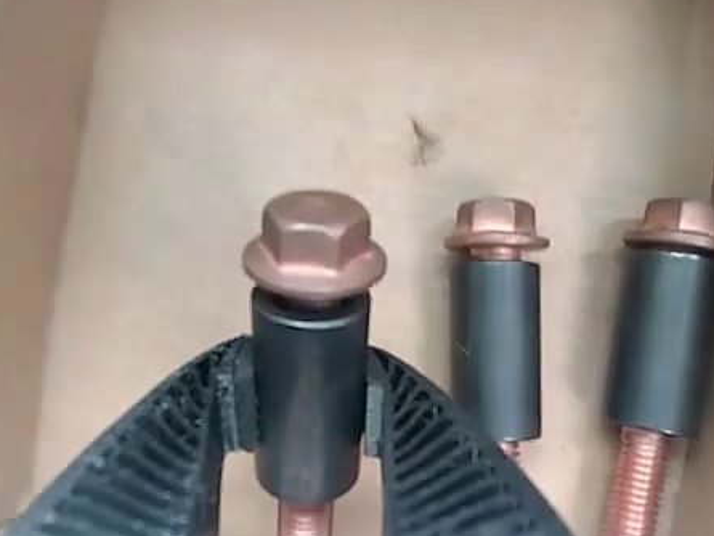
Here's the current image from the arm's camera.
Q1. Need the closer of the spot at x=299, y=8 and the spot at x=674, y=281 to the camera. Tell me briefly.
A1. The spot at x=674, y=281, by the look of it.

Q2. Need the closer of the spot at x=122, y=219 and the spot at x=474, y=493 to the camera. Tell me briefly.
A2. The spot at x=474, y=493, by the look of it.

Q3. Would you say the spot at x=353, y=134 lies more than 40 cm from where the camera is?
A3. no

